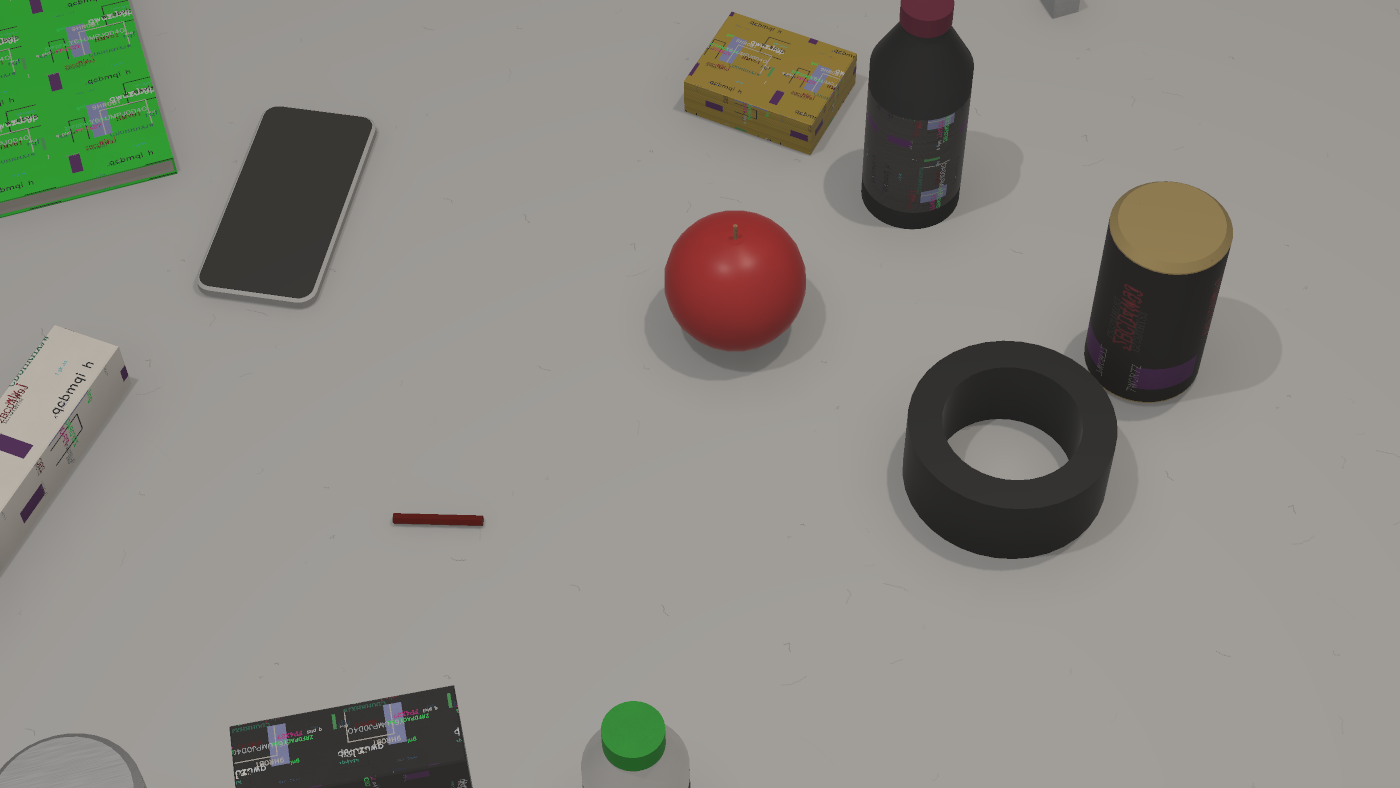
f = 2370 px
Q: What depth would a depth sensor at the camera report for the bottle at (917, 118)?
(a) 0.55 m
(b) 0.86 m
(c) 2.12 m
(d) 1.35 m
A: d
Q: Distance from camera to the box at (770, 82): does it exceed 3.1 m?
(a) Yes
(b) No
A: b
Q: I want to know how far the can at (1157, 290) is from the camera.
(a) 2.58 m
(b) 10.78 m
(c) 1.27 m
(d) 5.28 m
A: c
